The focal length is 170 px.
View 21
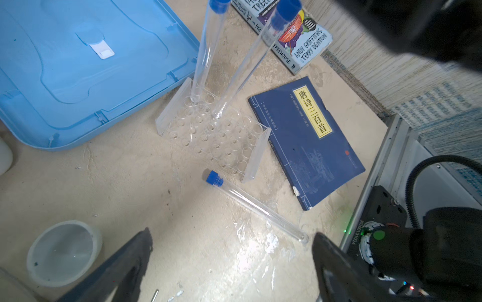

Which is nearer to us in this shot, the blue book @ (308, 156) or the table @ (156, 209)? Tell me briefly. the table
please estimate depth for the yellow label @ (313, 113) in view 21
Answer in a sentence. It's about 29.8 centimetres away.
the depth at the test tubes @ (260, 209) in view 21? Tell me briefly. Approximately 23.4 centimetres.
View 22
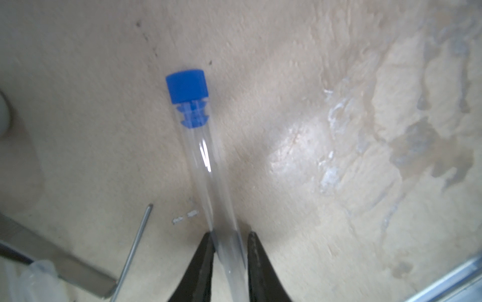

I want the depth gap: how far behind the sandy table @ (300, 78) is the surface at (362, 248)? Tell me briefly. Something like 2.4 centimetres.
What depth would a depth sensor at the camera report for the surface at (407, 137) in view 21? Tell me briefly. About 38.5 centimetres from the camera.
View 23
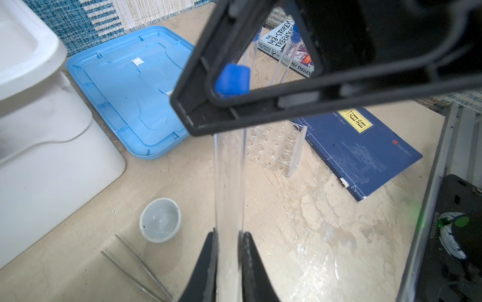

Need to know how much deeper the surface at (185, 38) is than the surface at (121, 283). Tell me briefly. Something like 27.2 centimetres.
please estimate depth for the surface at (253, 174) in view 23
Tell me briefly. 26.3 centimetres or so.
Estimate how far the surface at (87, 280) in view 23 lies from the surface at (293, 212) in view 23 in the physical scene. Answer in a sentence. That's roughly 25.7 centimetres.
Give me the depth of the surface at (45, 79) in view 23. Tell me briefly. 11.4 centimetres or so.
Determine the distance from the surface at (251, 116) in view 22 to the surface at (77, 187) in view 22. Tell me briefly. Approximately 9.5 centimetres.
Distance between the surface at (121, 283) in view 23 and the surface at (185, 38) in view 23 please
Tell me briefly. Somewhere around 49.7 centimetres.
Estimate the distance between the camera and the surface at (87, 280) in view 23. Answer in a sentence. It's about 18.9 centimetres away.
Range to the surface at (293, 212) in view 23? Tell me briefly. Close to 23.5 centimetres.
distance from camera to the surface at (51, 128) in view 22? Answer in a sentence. That's 7.9 centimetres.
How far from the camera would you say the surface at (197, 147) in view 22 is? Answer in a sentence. The camera is 8.3 centimetres from the surface at (197, 147) in view 22.
